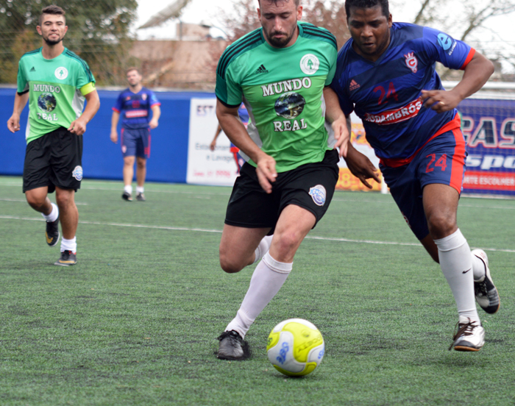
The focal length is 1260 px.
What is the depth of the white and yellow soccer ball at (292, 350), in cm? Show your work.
Edge pixels: (266, 347), (324, 347)
Real span ≈ 25.8 cm
Span in pixels = 324 - 266 = 58 px
Distance from the camera = focal length × real span / span in pixels = 1260 × 25.8 / 58 = 560.5 cm
